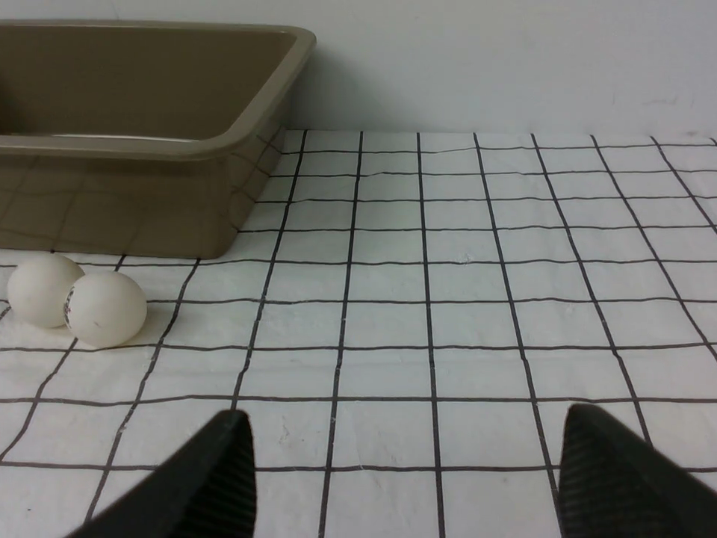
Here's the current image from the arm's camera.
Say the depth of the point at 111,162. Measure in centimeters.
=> 37.9
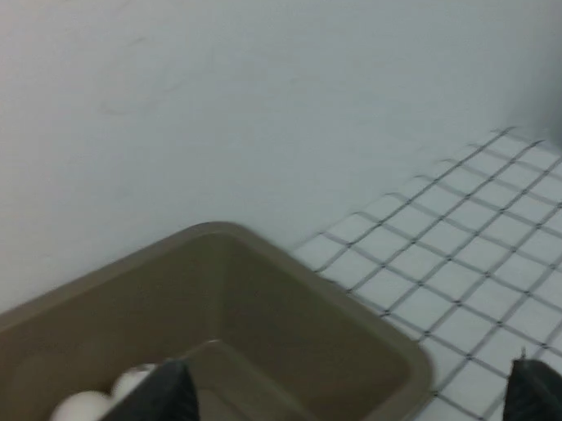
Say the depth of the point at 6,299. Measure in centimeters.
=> 44.6
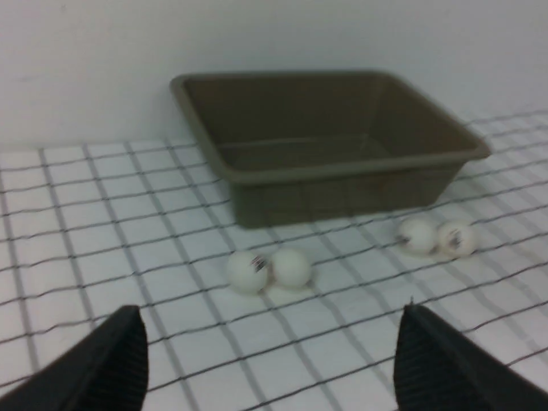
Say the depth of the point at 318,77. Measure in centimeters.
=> 66.5
